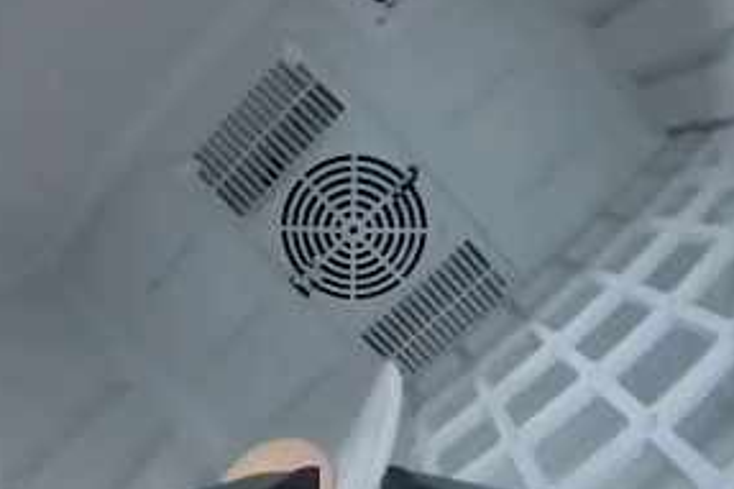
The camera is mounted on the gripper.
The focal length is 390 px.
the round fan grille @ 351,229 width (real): 0.08 meters
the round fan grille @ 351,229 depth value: 0.21 meters
